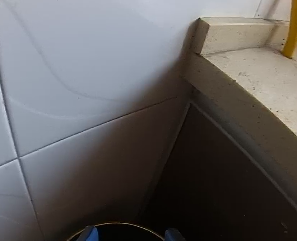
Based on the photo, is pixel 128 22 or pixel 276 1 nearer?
pixel 128 22

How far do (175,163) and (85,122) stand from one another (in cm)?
20.0

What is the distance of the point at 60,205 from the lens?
33.0cm

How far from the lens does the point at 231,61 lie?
0.299m

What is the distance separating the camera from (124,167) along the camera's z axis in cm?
37.4

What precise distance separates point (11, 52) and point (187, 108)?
252mm

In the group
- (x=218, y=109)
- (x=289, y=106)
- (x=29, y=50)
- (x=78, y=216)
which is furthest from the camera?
(x=78, y=216)

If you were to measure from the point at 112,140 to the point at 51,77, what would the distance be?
0.428ft

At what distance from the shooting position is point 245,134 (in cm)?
30.2

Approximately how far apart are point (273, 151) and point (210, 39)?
13.7 cm

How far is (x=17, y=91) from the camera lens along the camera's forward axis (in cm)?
19.3

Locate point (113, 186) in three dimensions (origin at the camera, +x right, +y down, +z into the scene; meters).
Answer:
(-0.051, 0.098, 0.389)

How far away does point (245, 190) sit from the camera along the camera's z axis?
326 millimetres

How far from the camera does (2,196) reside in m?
0.246

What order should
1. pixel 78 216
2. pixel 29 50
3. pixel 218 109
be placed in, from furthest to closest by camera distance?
pixel 78 216
pixel 218 109
pixel 29 50

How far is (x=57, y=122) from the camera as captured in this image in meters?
0.243

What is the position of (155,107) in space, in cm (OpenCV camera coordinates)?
(0.8, -1.6, 32.8)

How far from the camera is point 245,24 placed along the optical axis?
313mm

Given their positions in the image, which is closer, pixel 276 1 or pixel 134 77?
pixel 134 77

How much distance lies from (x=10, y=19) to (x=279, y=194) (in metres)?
0.319

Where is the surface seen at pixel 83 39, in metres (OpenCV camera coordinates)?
(-0.051, -0.066, 0.205)

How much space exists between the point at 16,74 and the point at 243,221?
33.3cm
